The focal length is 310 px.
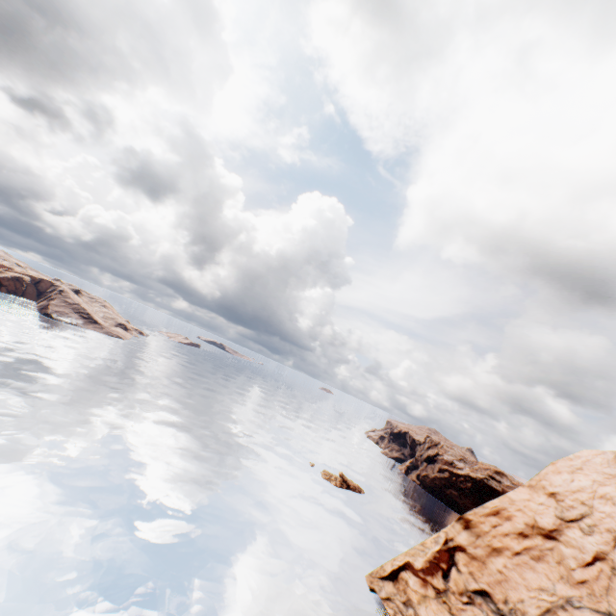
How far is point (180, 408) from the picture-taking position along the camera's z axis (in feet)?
239

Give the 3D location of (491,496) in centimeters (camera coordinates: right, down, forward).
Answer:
(4640, 4761, 7794)

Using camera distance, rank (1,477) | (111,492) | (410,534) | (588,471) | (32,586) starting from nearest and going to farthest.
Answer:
(32,586), (1,477), (111,492), (588,471), (410,534)

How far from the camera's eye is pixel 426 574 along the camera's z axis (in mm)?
38344

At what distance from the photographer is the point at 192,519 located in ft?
119

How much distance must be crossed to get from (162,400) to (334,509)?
45.2 meters

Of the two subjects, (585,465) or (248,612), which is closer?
(248,612)

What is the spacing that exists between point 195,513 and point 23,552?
671 inches

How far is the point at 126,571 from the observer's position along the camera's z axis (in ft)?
85.9

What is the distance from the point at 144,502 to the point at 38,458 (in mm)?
13105

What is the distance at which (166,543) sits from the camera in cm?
3098

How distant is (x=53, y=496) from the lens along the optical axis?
3077 centimetres

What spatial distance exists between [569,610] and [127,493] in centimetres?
4728

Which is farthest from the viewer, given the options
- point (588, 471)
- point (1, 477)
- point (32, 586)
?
point (588, 471)

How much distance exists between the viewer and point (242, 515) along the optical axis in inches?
1624

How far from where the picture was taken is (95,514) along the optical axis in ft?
101

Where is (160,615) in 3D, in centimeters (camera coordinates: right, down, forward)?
(-1139, 2370, 2373)

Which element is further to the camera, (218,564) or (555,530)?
(555,530)

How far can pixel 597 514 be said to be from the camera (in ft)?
114

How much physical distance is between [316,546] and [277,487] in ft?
45.7

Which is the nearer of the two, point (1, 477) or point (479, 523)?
point (1, 477)

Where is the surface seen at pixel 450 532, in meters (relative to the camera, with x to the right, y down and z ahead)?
(20.16, 31.70, 43.44)

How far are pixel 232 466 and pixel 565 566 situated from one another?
152 feet
